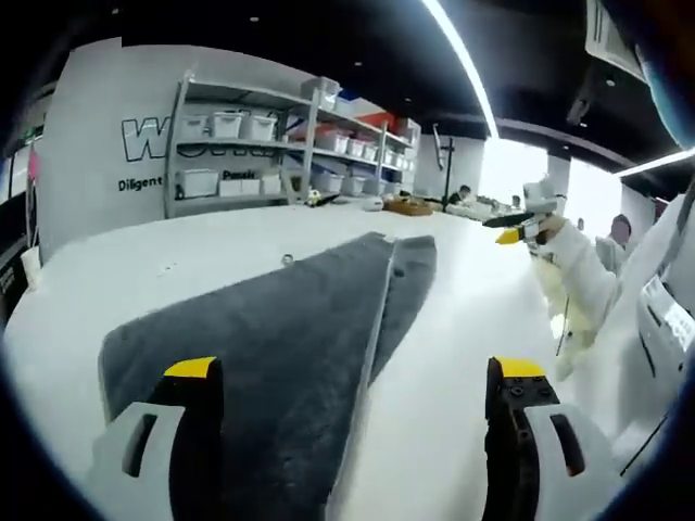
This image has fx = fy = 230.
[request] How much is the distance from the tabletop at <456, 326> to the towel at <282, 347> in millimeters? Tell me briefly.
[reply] About 224 mm apart.
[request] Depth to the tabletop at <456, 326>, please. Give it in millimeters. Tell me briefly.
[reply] It's 283 mm away.
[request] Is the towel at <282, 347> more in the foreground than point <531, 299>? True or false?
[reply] true
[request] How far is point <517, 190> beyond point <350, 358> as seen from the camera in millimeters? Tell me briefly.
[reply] Estimated 4267 mm.
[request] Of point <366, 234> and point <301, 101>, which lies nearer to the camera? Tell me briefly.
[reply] It looks like point <366, 234> is nearer.
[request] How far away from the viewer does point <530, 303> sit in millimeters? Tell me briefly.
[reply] Looks like 355 mm.
